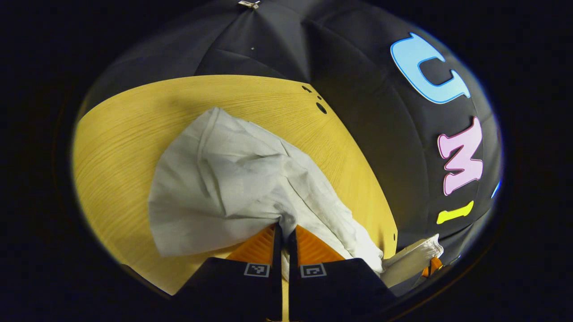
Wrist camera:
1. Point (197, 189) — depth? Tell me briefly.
The range from the camera to point (197, 189) is 4 inches.
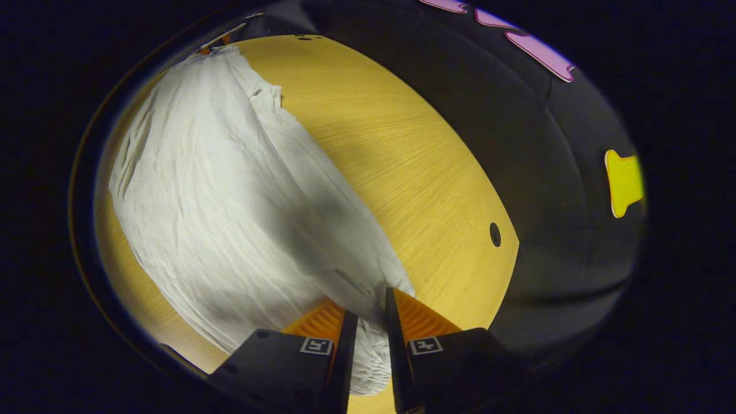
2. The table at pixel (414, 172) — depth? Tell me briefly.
The range from the camera to the table at pixel (414, 172) is 9 inches.
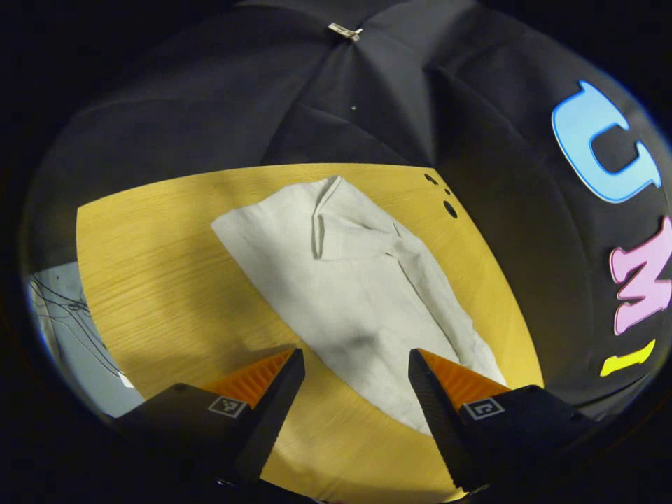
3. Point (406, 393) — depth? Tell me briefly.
The range from the camera to point (406, 393) is 6 inches.
